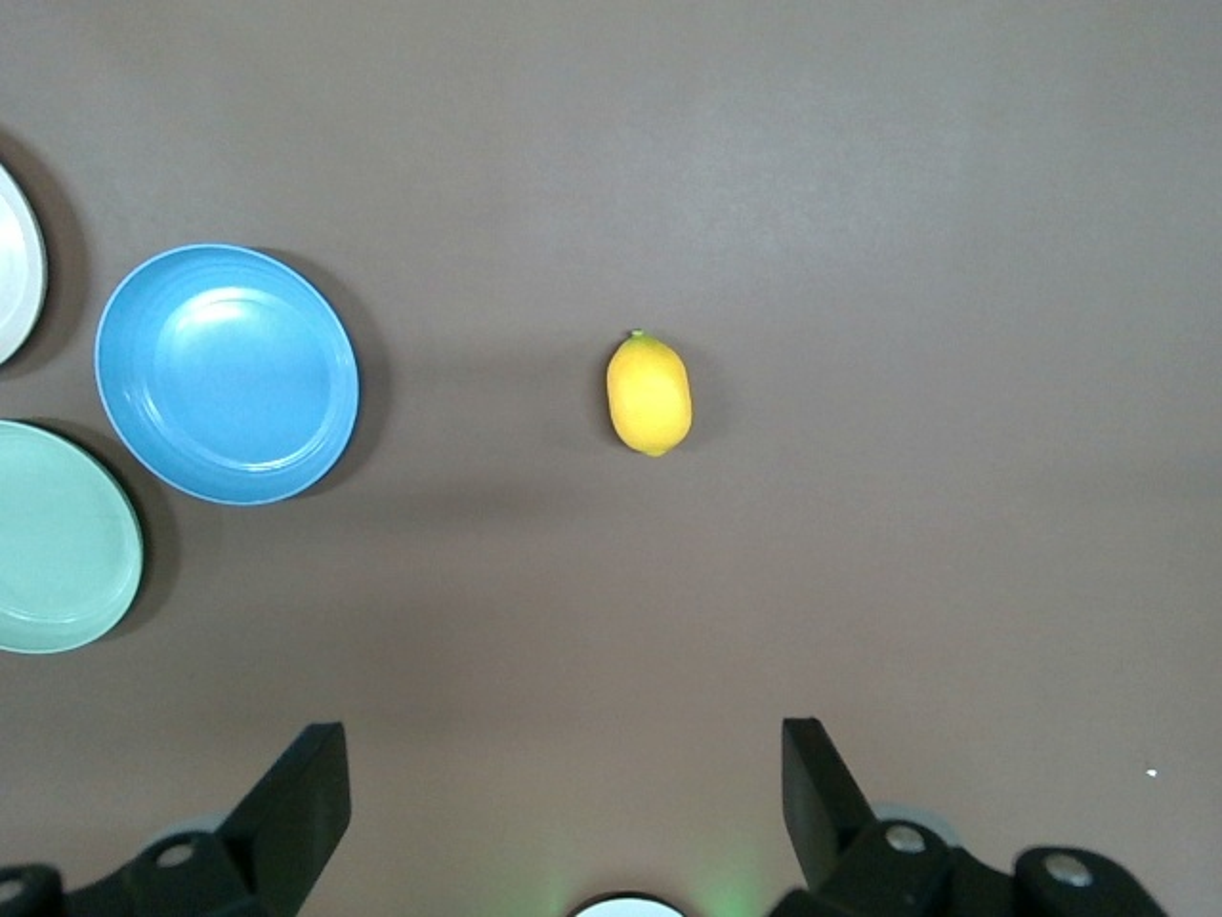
The camera defines the axes x right, y down, z forward. What's the position of the lemon relative to it in centimetres? 2.2, -6.2, 52.6
